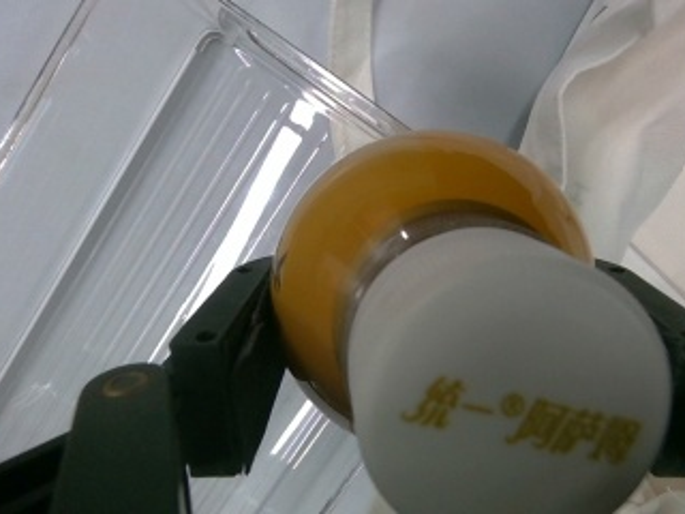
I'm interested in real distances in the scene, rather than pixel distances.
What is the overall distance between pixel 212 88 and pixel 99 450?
0.20 metres

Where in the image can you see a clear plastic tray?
(120, 215)

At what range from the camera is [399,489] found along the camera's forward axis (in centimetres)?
5.2

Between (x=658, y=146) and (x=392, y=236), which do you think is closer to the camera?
(x=392, y=236)

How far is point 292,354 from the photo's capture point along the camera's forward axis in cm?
8.7

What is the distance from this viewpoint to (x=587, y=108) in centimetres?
16.4

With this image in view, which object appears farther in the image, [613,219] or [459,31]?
[459,31]

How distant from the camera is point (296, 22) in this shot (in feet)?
0.71

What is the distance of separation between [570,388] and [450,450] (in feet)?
0.05

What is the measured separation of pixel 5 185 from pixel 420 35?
20.9 centimetres

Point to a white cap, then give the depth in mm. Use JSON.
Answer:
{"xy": [508, 371], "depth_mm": 50}

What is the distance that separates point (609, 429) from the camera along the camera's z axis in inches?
2.01

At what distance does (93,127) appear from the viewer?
0.23m

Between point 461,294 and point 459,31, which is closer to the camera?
point 461,294

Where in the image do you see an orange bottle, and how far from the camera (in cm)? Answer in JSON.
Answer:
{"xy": [407, 225], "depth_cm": 7.3}

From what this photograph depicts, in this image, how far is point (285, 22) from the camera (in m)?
0.22

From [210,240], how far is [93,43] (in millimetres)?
103

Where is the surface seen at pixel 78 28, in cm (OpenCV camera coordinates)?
(-11.9, -10.3, 21.9)

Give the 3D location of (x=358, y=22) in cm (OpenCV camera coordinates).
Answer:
(0.7, -10.4, 20.5)

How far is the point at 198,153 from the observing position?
228 millimetres
